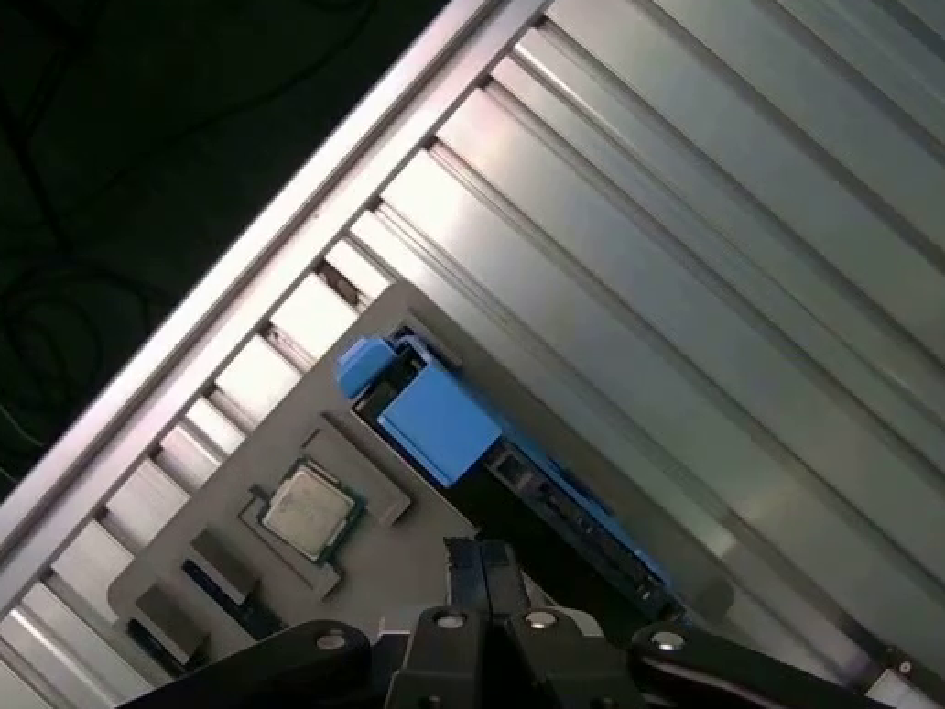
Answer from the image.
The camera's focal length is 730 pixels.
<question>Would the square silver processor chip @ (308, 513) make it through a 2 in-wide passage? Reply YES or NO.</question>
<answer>YES.</answer>
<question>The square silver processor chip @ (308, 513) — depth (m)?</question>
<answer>The square silver processor chip @ (308, 513) sits about 0.325 m away.</answer>
